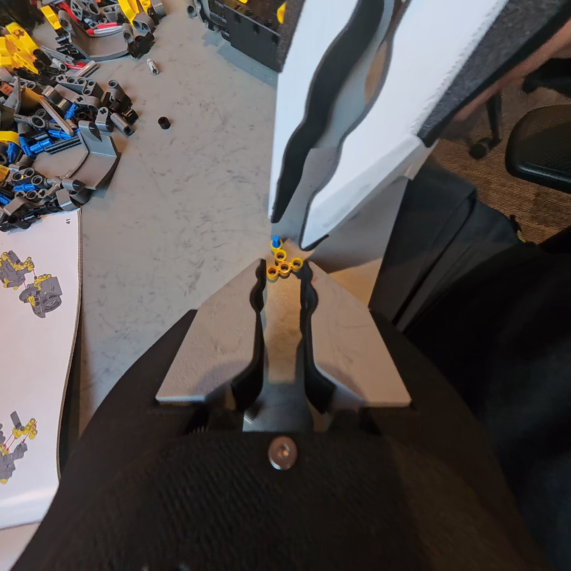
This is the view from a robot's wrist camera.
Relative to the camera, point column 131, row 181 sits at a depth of 17.1 cm.
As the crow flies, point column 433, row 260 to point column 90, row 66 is 33.8 cm.
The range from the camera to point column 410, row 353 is 7.6 cm.
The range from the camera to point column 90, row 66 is 18.8 cm.
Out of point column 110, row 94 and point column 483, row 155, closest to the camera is point column 110, row 94.
